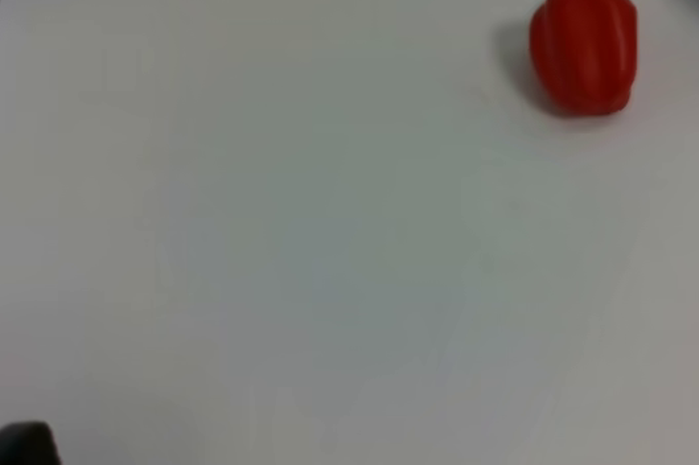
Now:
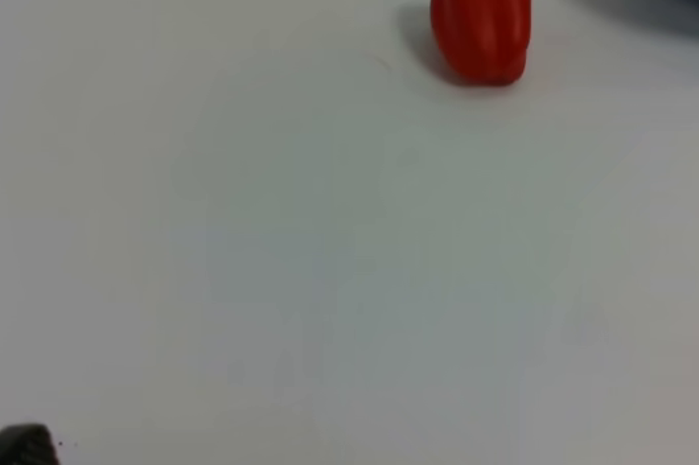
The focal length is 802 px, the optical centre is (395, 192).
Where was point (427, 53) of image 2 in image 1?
[527, 79]
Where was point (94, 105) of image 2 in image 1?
[205, 163]
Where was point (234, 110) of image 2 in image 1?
[338, 160]
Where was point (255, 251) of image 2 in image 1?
[372, 320]
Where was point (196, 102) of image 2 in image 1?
[300, 153]
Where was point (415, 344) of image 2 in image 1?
[535, 418]
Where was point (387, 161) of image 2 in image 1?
[494, 211]
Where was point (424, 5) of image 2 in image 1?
[521, 20]
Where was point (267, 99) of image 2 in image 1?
[369, 146]
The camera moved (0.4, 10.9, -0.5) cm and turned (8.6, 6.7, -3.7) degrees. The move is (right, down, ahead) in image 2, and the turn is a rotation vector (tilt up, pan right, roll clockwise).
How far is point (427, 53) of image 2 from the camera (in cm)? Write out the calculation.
Same point in image 1: (527, 79)
Lens distortion: small
With the camera's turn undone = (527, 79) rotated by (-8.6, -6.7, 3.7) degrees = (434, 206)
Parallax in y = 206 - 53 = 153 px
Pixels from centre = 206 - 192 = 14 px
Depth = (focal length · move down - pixels from centre · move ahead) / parallax = (802 · 10.9 - 14 · (-0.5)) / 153 = (8741.8 - (-7)) / 153 = 8748.8 / 153 = 57.2 cm
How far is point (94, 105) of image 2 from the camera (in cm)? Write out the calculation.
Same point in image 1: (205, 163)
Lens distortion: small
With the camera's turn undone = (205, 163) rotated by (-8.6, -6.7, 3.7) degrees = (100, 269)
Parallax in y = 269 - 105 = 164 px
Pixels from centre = 269 - 192 = 77 px
Depth = (focal length · move down - pixels from centre · move ahead) / parallax = (802 · 10.9 - 77 · (-0.5)) / 164 = (8741.8 - (-38.5)) / 164 = 8780.3 / 164 = 53.5 cm
